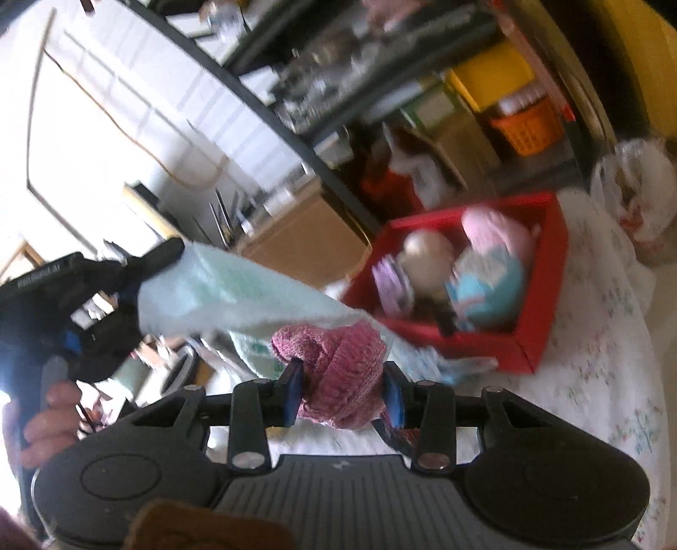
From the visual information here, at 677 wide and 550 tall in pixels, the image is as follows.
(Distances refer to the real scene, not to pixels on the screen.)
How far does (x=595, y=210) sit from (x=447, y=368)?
0.938ft

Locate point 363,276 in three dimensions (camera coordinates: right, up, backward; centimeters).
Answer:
(3.3, 2.7, -46.7)

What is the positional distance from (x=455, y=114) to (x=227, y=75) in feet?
1.766

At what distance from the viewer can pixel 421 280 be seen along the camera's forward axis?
391mm

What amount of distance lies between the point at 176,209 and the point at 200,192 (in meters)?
0.178

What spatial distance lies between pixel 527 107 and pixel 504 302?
2.022 ft

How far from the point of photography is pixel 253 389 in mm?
89

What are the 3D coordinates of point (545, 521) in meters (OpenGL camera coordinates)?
(0.034, -0.038, -0.034)

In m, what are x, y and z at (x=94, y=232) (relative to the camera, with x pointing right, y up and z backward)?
(-1.615, 0.404, -1.579)

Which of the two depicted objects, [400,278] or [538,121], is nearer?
[400,278]

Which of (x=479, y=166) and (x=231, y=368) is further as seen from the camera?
(x=479, y=166)

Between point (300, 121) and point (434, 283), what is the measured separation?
1.536ft

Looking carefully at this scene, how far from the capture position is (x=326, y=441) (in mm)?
388

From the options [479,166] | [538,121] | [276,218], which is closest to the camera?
[538,121]

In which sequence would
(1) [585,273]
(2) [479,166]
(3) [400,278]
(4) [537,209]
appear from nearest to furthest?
(1) [585,273] → (4) [537,209] → (3) [400,278] → (2) [479,166]

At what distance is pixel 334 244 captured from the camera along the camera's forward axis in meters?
0.856

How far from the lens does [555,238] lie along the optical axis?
0.878 ft

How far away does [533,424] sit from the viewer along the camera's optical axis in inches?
2.64

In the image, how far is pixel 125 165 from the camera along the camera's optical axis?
1.167 metres

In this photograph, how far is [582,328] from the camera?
237mm

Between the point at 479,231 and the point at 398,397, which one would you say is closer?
the point at 398,397

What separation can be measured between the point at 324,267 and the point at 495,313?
70.6 centimetres

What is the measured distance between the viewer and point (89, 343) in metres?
0.156
